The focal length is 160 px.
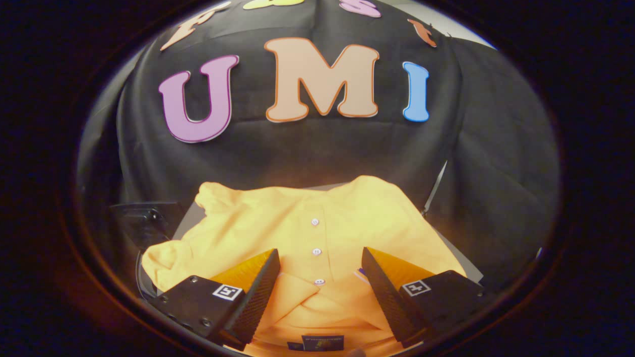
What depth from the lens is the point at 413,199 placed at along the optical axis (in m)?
0.714

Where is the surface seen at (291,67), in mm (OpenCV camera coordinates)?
(-69, -326, 326)

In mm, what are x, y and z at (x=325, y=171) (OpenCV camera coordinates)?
(25, -26, 533)

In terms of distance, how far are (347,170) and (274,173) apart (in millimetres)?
240

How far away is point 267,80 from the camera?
341mm

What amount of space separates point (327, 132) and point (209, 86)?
388 millimetres

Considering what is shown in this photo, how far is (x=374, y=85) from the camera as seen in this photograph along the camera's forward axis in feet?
1.335

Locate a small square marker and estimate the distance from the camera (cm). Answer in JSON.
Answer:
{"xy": [227, 292], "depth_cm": 5.7}

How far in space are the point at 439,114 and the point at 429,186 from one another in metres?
0.413

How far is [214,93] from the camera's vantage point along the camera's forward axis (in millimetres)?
328

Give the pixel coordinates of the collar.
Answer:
[319, 303]

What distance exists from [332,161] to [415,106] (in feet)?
1.297

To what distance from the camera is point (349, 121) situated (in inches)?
17.89

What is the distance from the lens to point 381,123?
0.483 metres

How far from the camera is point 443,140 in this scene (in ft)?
1.919

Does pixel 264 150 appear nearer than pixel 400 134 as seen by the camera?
Yes

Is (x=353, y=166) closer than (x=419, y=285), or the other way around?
(x=419, y=285)

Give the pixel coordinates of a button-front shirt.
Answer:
[319,233]

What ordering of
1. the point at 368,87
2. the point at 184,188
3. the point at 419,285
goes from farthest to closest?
1. the point at 184,188
2. the point at 368,87
3. the point at 419,285

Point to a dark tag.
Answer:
(321, 342)

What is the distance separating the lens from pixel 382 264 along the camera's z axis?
0.102 metres
